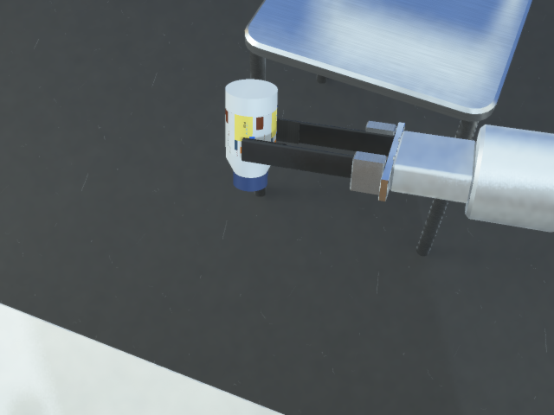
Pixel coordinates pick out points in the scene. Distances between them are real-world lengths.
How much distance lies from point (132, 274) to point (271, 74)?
2.112ft

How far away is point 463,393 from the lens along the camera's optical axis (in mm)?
1311

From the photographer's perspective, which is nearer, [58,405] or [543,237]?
[58,405]

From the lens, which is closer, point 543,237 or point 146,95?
point 543,237

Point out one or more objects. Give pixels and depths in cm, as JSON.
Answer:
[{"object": "bottle", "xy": [249, 123], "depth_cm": 55.6}]

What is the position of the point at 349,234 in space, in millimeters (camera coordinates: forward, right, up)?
(1505, 156, -59)

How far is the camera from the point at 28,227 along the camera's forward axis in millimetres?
1507

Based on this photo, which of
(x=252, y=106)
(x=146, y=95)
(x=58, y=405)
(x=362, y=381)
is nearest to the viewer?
(x=252, y=106)

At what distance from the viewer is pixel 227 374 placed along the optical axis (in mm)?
1328

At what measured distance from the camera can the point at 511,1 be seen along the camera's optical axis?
1.241 m

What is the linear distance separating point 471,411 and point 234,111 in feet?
3.125

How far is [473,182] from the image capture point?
51.5cm

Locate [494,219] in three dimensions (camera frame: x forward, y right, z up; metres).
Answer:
(0.530, 0.166, -0.009)

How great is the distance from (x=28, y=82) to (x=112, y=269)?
0.601 m

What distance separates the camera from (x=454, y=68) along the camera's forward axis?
1.146m

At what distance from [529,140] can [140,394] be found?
43.3cm

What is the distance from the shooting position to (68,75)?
5.779 feet

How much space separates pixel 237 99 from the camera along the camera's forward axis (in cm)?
54.8
